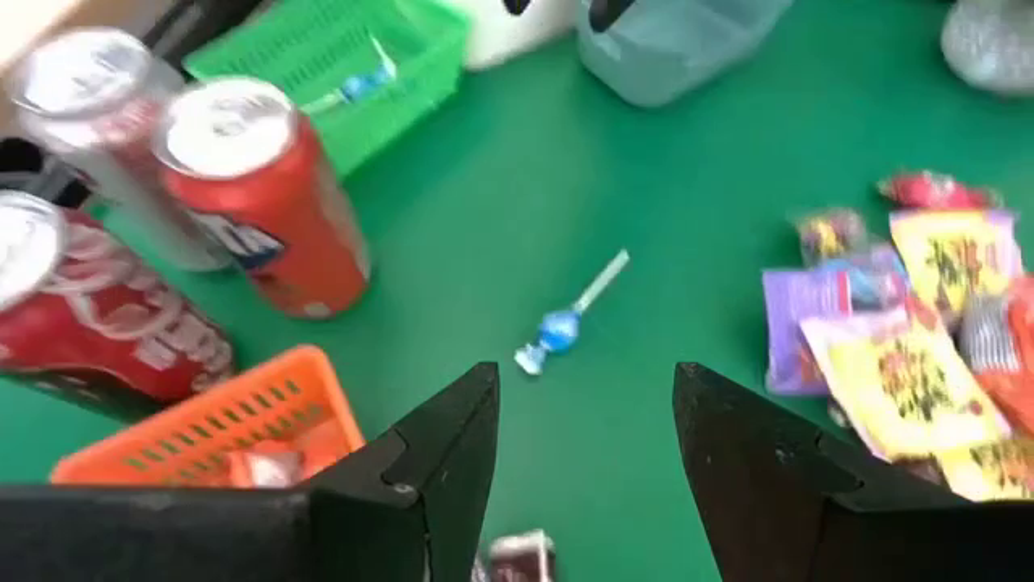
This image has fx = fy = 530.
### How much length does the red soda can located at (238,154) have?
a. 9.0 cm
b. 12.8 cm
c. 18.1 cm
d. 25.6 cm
b. 12.8 cm

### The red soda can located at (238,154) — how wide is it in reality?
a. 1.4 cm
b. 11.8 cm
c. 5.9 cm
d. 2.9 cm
c. 5.9 cm

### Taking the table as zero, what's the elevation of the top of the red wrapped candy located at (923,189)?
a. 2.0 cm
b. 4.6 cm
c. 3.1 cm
a. 2.0 cm

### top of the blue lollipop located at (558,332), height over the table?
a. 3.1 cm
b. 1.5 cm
b. 1.5 cm

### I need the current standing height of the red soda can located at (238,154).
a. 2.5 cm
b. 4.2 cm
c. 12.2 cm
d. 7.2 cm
c. 12.2 cm

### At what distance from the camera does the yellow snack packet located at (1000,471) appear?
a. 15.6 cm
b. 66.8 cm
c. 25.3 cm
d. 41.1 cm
c. 25.3 cm

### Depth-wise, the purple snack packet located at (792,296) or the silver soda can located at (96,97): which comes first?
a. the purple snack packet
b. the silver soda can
b. the silver soda can

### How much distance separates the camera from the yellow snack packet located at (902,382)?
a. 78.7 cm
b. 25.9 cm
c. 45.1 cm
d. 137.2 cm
b. 25.9 cm

